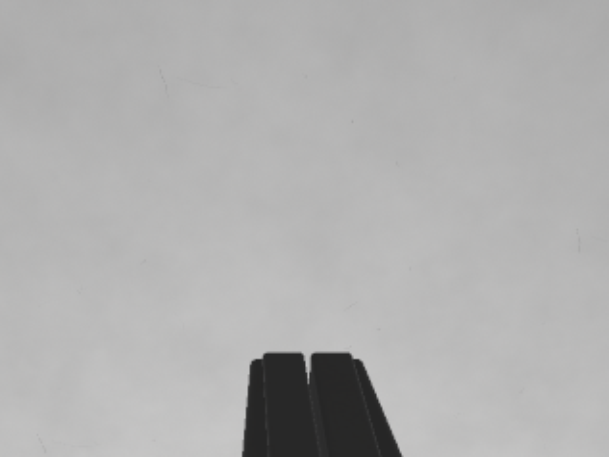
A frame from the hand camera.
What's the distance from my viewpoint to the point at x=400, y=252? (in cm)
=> 43.1
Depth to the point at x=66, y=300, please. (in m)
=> 0.419
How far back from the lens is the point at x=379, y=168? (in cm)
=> 40.8
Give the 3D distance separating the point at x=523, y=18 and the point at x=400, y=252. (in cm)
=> 15.4
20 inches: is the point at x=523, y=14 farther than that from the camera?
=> no
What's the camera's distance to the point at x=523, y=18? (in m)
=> 0.385
